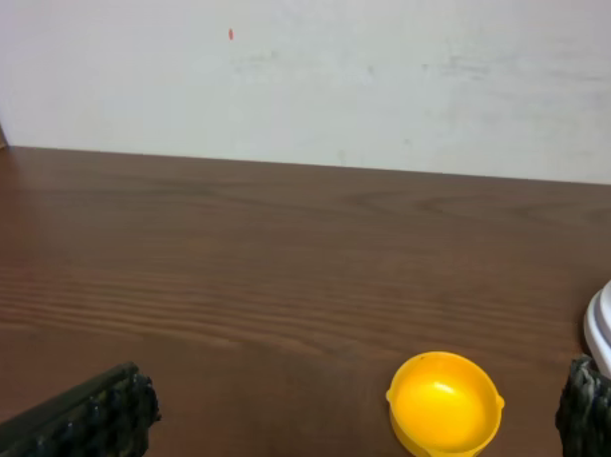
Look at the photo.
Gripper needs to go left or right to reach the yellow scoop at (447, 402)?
right
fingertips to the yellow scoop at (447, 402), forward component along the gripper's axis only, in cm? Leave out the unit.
12.7
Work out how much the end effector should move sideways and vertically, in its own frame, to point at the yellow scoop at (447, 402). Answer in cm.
right by 5.4, down by 13.6
